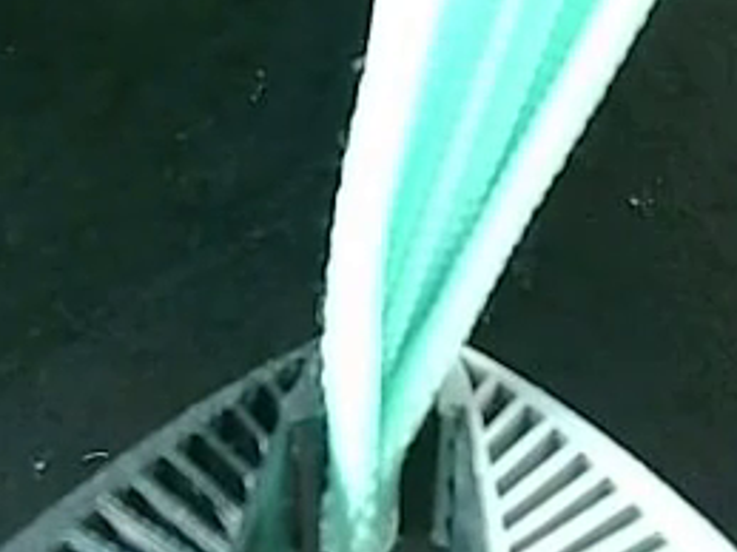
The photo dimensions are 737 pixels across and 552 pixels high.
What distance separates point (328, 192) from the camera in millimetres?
264

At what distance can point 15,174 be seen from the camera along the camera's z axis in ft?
0.865

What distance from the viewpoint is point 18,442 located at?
0.885 ft

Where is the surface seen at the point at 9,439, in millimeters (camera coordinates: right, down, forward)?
(-72, 33, 270)

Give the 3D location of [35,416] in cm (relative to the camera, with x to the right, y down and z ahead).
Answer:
(-6.7, 2.8, 26.9)

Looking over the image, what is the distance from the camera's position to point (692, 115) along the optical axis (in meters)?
0.262

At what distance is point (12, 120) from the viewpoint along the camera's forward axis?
10.33 inches

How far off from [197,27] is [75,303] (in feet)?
0.200

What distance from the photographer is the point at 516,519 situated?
0.108 metres

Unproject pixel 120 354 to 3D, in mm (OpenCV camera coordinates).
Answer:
(-50, 16, 267)

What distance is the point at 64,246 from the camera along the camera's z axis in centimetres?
26.5

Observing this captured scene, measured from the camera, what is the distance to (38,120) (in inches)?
10.32

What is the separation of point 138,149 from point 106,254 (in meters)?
0.022

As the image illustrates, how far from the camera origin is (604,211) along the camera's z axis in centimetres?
26.5
